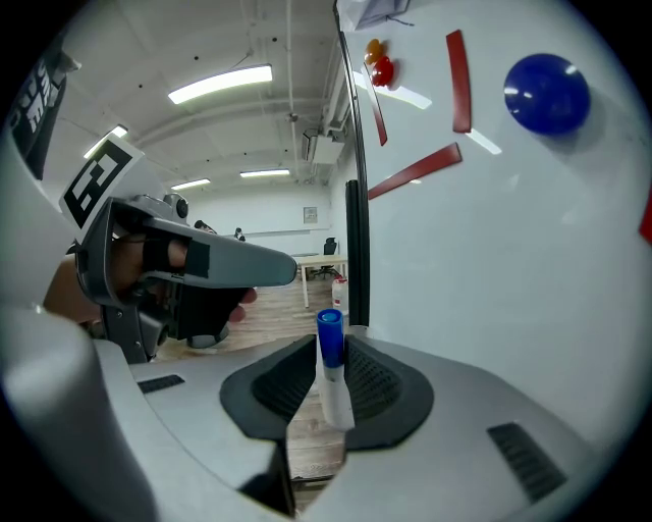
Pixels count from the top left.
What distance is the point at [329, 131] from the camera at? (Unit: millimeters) From the viewpoint of this photo, the point at [329, 131] is 2179 millimeters away.
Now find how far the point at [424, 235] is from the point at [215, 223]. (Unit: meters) The point at [424, 235] lies at a distance from the point at [215, 223] of about 5.402 meters.
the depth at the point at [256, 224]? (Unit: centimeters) The point at [256, 224] is at a depth of 428.4 centimeters.
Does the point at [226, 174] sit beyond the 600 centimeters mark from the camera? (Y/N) N
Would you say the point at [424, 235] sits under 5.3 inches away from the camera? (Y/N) Y
